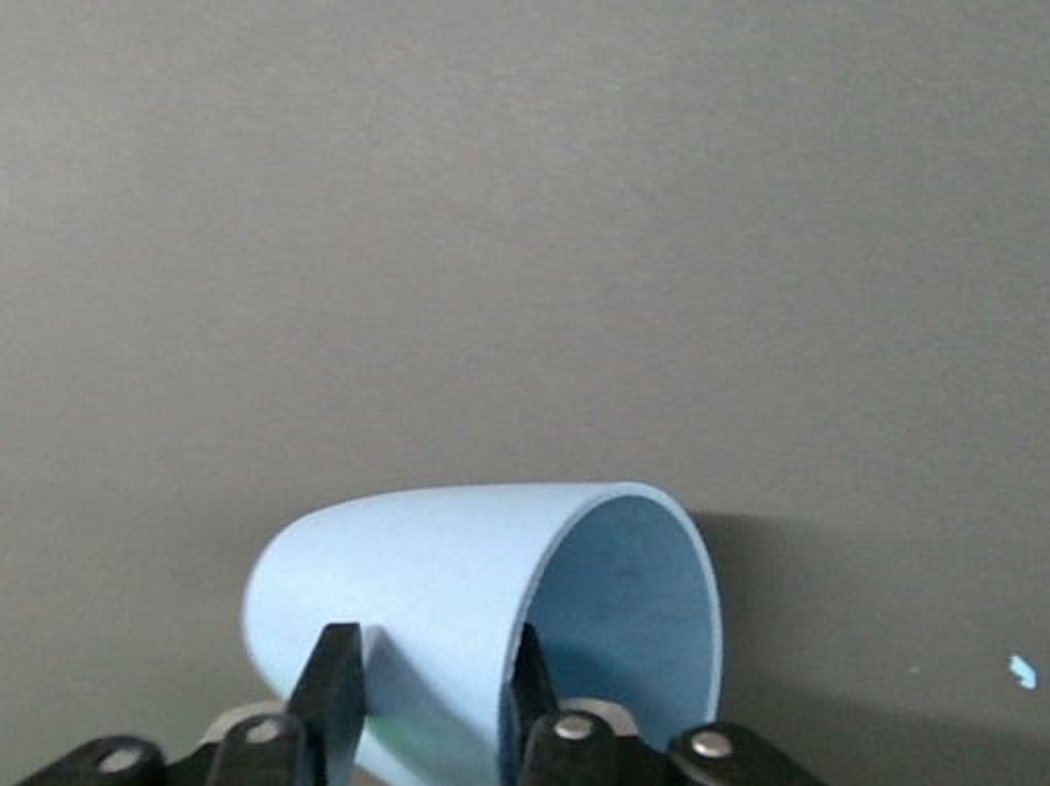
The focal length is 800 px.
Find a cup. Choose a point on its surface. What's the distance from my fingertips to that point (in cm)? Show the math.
Where the fingertips would meet: pixel (434, 703), depth ≈ 16.4 cm
Cup: pixel (443, 573), depth ≈ 15.6 cm
Ahead = object depth - fingertip depth = 15.6 - 16.4 = -0.8 cm
Right of the fingertips ≈ 0.2 cm
Down from the fingertips ≈ -2.9 cm
Total distance = √(ahead² + right² + down²) = √((-0.8)² + 0.2² + (-2.9)²) = 3.0 cm
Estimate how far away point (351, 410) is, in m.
0.254
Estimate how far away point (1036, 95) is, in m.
0.164
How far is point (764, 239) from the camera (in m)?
0.191
